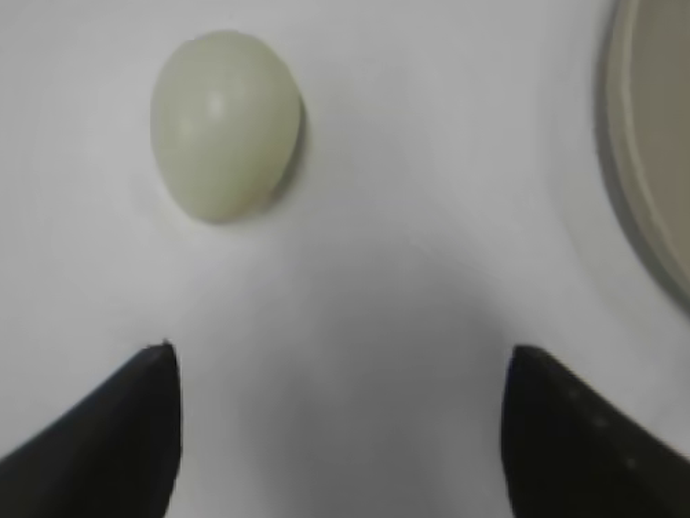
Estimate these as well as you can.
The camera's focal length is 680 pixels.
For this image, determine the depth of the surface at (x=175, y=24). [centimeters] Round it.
~23 cm

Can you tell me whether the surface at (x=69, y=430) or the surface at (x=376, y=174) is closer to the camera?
the surface at (x=69, y=430)

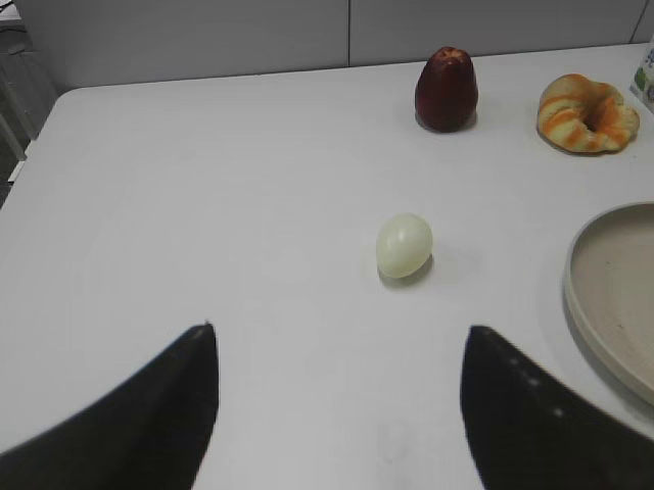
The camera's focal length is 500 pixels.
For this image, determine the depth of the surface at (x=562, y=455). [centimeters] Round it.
~7 cm

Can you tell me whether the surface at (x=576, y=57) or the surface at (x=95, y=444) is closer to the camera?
the surface at (x=95, y=444)

